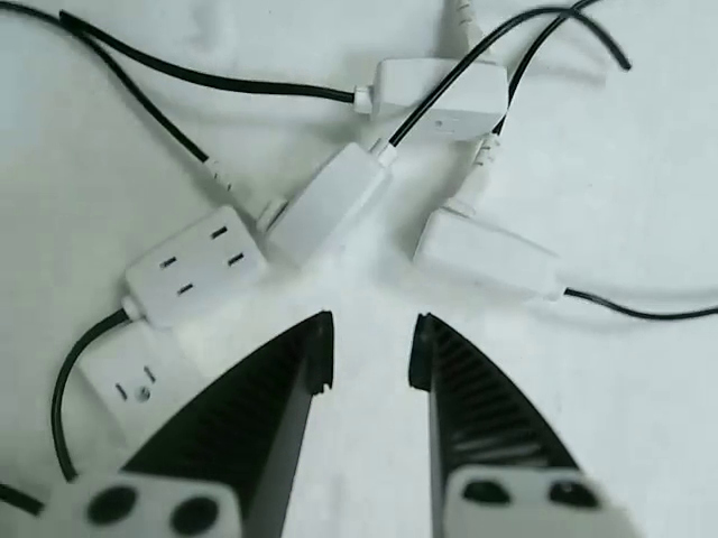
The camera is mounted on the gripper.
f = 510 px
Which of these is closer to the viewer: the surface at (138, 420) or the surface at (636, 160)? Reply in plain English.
The surface at (138, 420), it seems.
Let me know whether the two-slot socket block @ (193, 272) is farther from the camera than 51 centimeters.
no
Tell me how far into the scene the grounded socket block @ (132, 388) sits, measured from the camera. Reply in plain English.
18.7 centimeters or so.
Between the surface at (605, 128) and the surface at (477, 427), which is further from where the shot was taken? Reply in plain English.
I'd go with the surface at (605, 128).
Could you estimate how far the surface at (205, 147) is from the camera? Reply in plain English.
Estimated at 20.8 centimeters.
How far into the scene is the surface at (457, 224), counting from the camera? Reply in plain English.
Its depth is about 18.2 centimeters.
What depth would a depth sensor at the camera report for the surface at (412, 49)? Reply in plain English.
Estimated at 21.5 centimeters.
